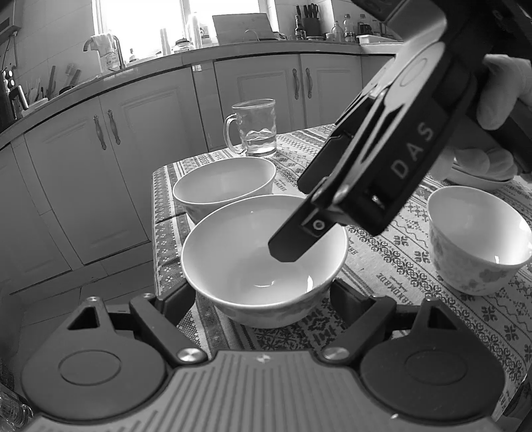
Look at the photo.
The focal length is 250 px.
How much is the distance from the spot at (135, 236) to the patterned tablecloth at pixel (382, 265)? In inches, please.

42.2

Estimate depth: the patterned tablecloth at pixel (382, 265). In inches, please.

7.6

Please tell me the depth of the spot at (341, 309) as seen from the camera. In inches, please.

4.6

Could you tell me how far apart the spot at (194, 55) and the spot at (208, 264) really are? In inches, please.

34.2

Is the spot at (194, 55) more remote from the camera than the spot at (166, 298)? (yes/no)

yes

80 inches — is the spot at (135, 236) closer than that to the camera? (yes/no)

yes

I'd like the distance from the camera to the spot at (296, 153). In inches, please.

17.0

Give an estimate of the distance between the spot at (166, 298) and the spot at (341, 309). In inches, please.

3.5

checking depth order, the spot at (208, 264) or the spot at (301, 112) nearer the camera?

spot at (208, 264)

